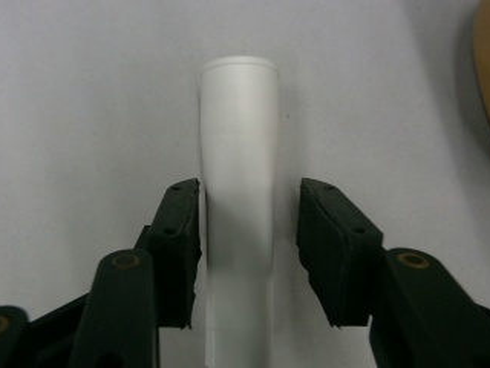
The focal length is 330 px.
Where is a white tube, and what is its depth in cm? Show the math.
Location: (239, 111)
Opposite edges: (207, 212), (271, 212)
Size in the image = 271 − 207 = 64 px
Physical size ≈ 1.6 cm
Distance = focal length × physical size / size in the image = 330 × 1.6 / 64 = 8.2 cm
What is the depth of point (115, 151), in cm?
11.6
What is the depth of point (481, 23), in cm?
10.4
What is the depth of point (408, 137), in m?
0.11
